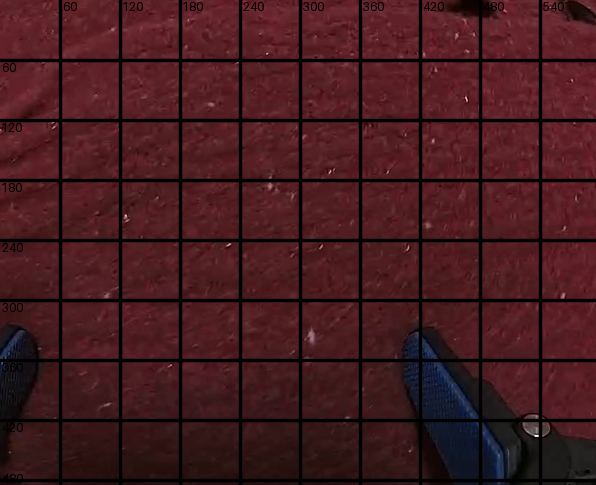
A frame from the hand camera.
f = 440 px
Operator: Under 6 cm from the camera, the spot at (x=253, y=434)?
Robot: no
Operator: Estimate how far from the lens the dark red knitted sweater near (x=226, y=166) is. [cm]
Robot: 10.5
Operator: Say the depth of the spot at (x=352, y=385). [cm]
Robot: 10.0
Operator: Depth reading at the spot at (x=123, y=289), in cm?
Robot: 9.8
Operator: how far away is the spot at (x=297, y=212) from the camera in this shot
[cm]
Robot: 10.7
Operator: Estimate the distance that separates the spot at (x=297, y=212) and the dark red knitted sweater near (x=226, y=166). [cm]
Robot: 2.1
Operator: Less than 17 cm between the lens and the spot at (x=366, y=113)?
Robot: yes
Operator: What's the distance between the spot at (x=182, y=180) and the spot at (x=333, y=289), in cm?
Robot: 4.5
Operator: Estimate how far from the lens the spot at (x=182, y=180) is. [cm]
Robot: 10.3
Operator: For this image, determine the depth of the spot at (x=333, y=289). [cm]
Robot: 10.5
